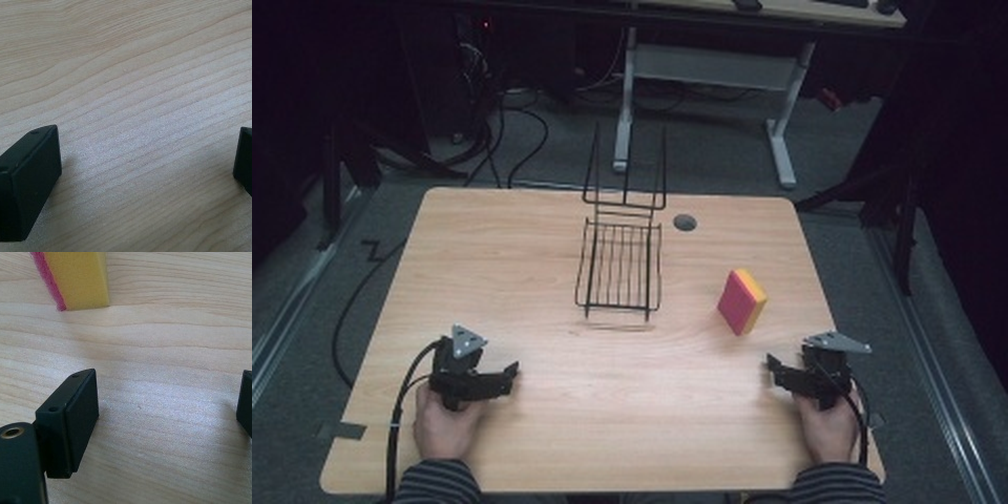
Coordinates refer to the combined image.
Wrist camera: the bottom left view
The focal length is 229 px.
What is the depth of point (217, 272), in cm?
15.6
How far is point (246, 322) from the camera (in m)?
0.14
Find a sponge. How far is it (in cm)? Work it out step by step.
Location: (77, 278)
Endpoints: (44, 281), (107, 281)
Apparent size = 107 - 44 = 63 px
Actual size ≈ 3.2 cm
Depth = focal length * actual size / apparent size = 229 * 3.2 / 63 = 11.6 cm
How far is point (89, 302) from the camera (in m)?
0.13
